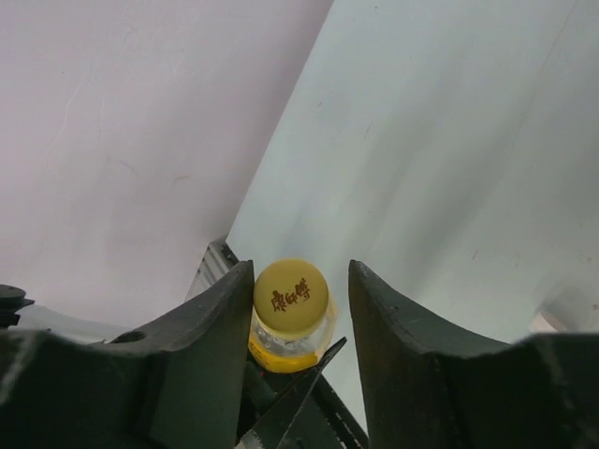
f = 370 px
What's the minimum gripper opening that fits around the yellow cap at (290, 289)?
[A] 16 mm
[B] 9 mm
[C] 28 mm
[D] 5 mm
[C] 28 mm
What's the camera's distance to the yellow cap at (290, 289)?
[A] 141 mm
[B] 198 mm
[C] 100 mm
[A] 141 mm
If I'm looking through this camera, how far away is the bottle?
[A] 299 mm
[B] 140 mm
[B] 140 mm
